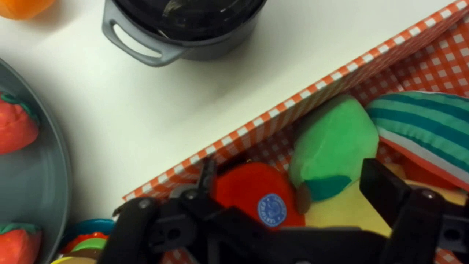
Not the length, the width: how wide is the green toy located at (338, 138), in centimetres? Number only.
7.3
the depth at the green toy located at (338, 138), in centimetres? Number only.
19.3
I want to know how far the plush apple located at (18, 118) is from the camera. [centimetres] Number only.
20.6
